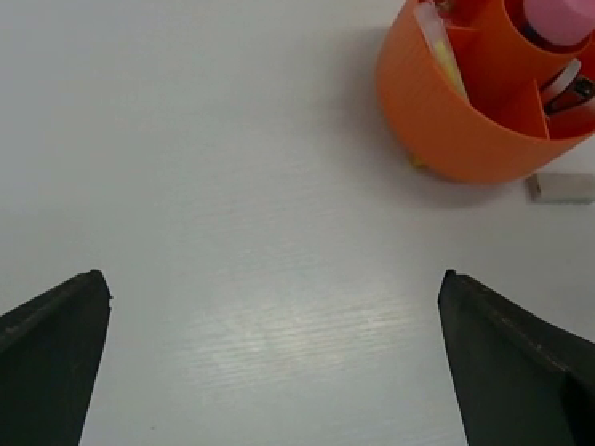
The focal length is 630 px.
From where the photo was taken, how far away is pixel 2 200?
0.360m

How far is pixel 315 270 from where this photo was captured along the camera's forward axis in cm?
39.4

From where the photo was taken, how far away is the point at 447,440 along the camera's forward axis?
0.380 meters

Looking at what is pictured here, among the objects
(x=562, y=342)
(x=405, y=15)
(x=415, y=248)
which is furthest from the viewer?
(x=415, y=248)

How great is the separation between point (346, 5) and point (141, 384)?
30.5cm

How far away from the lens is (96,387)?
34.1 cm

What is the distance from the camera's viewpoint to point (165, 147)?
395mm

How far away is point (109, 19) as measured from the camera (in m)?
0.414

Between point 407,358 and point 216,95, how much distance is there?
210mm

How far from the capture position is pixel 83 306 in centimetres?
13.5

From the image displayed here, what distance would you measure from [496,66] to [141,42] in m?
0.229

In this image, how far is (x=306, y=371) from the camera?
37.2 centimetres

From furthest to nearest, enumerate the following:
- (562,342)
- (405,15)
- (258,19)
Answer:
(258,19), (405,15), (562,342)

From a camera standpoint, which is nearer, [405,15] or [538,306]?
[405,15]

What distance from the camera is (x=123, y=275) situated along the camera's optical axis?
0.364m

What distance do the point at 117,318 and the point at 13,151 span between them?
0.390 feet

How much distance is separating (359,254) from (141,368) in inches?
5.92

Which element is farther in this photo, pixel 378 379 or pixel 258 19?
pixel 258 19

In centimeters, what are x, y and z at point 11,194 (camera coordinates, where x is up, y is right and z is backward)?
(1.7, -16.6, -36.3)

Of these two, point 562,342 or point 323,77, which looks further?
point 323,77

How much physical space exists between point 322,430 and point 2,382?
28.9cm

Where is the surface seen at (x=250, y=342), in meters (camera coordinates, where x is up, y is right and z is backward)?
(-0.070, -0.028, -0.370)

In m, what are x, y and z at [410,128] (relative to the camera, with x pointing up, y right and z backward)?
(0.060, 0.072, -0.397)
